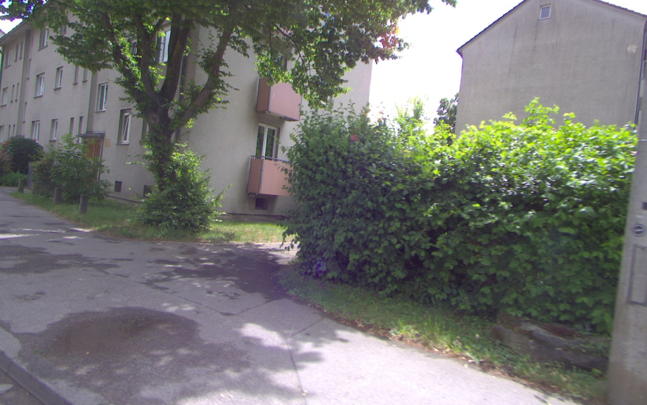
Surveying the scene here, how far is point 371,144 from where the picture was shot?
5.97 metres

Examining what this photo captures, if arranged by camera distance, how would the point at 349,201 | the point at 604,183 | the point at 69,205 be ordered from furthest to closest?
the point at 69,205, the point at 349,201, the point at 604,183

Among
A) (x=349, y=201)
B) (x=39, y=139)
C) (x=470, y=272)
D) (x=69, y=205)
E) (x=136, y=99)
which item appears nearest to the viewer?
(x=470, y=272)

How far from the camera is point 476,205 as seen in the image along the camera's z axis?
480cm

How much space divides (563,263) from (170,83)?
8443mm

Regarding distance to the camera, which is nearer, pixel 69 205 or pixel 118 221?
pixel 118 221

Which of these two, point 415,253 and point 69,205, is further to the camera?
point 69,205

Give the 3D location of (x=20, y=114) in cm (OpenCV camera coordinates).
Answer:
(-1921, -539, 2466)

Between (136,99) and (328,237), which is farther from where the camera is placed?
(136,99)

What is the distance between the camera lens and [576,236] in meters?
3.93

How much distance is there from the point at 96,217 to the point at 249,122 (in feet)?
18.4

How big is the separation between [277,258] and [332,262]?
190 centimetres

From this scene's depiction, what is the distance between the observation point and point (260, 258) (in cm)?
721

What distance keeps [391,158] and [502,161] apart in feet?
4.93

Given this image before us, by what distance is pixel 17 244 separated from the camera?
20.6 ft

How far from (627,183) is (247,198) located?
434 inches

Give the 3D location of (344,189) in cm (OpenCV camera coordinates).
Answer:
(29, -18, 531)

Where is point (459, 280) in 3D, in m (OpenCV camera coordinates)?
(1.92, 1.05, 5.36)

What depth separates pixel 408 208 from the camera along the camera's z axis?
504 centimetres

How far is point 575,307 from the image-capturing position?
4.09m

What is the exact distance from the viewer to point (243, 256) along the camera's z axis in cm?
717

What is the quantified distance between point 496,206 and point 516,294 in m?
1.50

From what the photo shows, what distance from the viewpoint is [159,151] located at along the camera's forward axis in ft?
28.5
